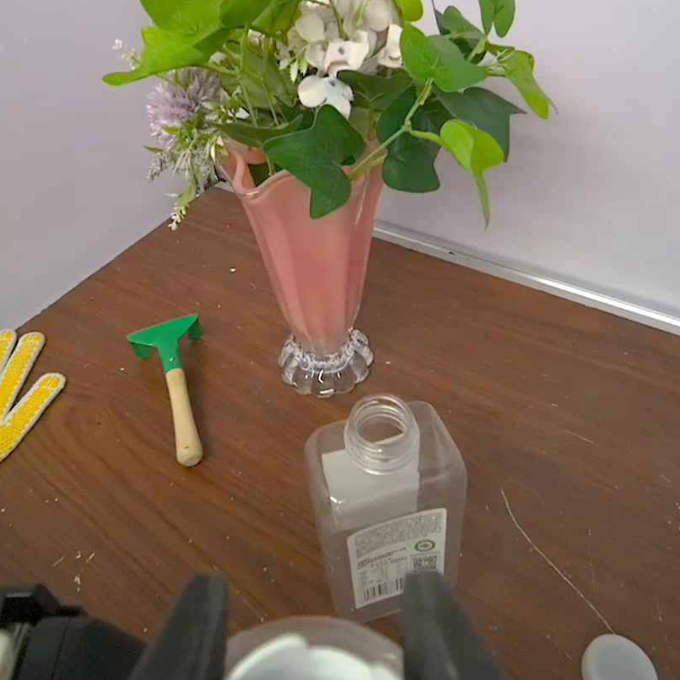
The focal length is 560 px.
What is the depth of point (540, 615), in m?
0.374
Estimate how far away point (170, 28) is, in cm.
34.5
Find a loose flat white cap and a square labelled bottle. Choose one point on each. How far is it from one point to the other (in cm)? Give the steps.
Loose flat white cap: pixel (619, 675), depth: about 34.1 cm
Square labelled bottle: pixel (387, 502), depth: about 31.9 cm
Gap in the image plane: about 17.8 cm
Depth gap = 34.1 - 31.9 = 2.2 cm
Straight-line distance = sqrt(gap in the image plane^2 + depth gap^2) = sqrt(17.8^2 + 2.2^2) = 17.9 cm
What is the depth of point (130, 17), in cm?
72.1
